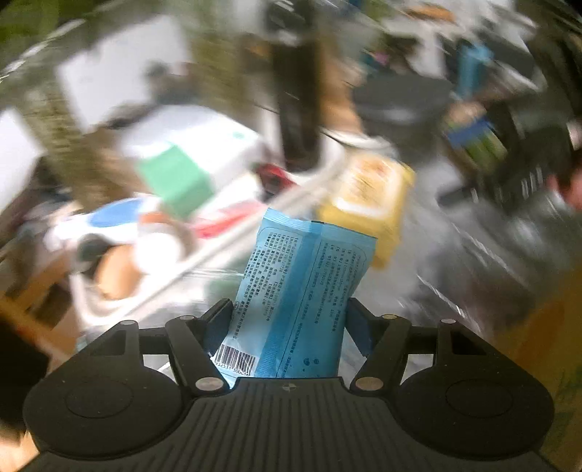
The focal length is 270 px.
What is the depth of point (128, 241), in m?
0.301
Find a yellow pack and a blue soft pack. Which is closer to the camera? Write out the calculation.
Yellow pack: at (371, 196), depth ≈ 28.0 cm
Blue soft pack: at (306, 291), depth ≈ 14.0 cm
Depths: 14.0 < 28.0
Closer: blue soft pack
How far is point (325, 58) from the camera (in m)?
0.295
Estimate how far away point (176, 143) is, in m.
0.310
